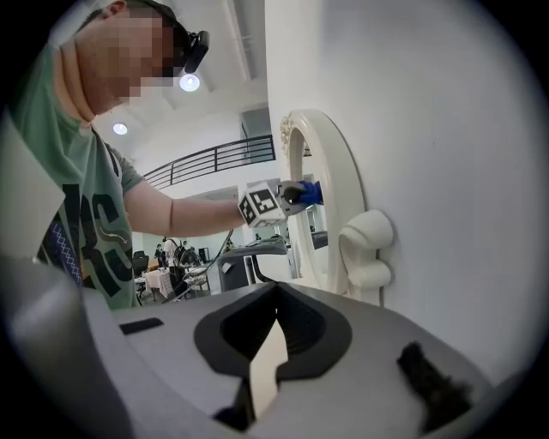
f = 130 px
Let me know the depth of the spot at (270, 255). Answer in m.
1.071 meters
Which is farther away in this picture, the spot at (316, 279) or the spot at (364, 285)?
The spot at (316, 279)
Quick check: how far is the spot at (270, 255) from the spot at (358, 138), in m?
1.031 meters
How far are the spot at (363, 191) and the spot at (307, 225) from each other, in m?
0.481 meters
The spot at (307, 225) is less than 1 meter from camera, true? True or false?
True
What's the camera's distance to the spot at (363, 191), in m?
0.158 meters
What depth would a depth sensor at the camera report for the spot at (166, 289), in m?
2.002 meters
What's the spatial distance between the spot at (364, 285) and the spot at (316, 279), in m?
0.406 meters
